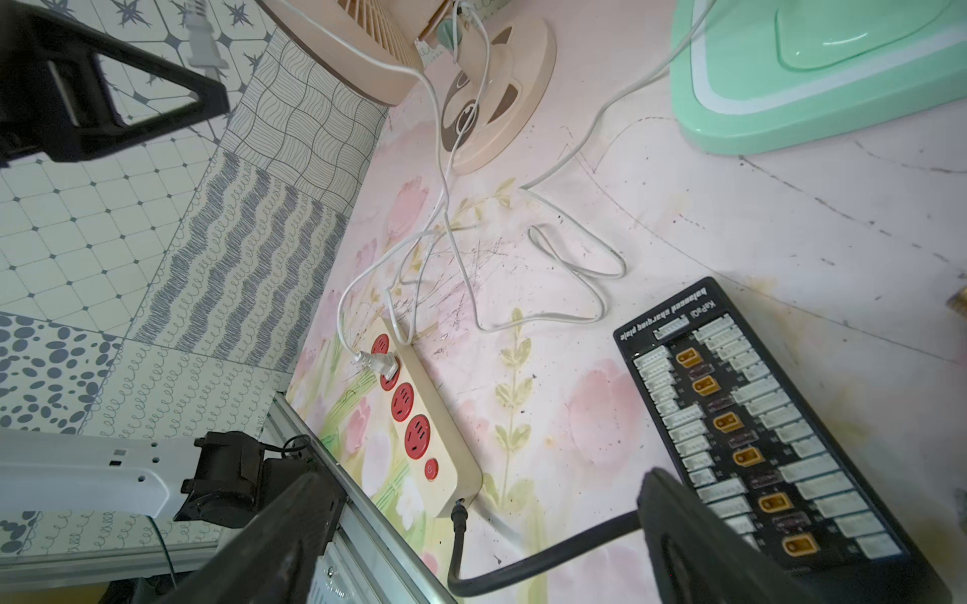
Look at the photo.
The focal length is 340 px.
1. If I widen the canvas only on the side opposite where the cream power strip @ (419,412) lies relative to the gripper, do I extend the right or left edge?
right
2. Which direction, right or left, would a camera pan that heads toward the black connector board @ (760,445)?
right
3. If you push the cream power strip @ (419,412) sideways from its left side, as seen from the camera, does it move toward the gripper or away from the gripper?
toward the gripper
